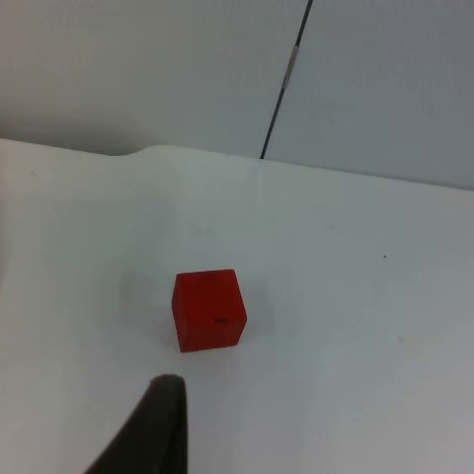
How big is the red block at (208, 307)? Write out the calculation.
Physical size ≈ 6.7 cm
Opposite edges: (204, 272), (214, 349)
Size in the image = √((214 − 204)² + (349 − 272)²) = 78 px
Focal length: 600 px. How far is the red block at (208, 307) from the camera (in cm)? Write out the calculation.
Distance from the camera = focal length × physical size / size in the image = 600 × 6.7 / 78 = 51.5 cm
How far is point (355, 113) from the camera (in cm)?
59.9
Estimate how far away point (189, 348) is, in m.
0.502
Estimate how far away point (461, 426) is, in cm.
50.5
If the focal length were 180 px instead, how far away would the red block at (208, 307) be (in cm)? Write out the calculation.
Distance from the camera = focal length × physical size / size in the image = 180 × 6.7 / 78 = 15.5 cm
